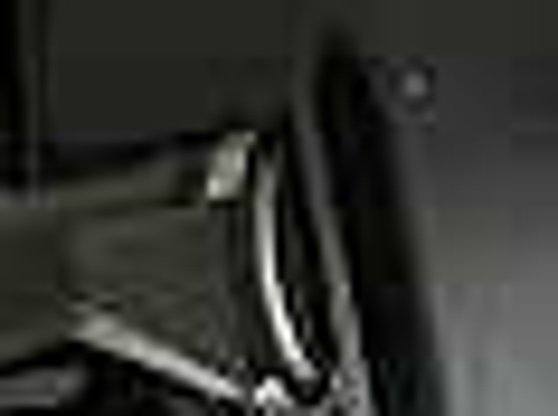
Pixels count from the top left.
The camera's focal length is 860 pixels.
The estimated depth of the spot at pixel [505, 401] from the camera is 389 mm.
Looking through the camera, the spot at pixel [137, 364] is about 313 mm away.
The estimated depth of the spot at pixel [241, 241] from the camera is 344 mm.
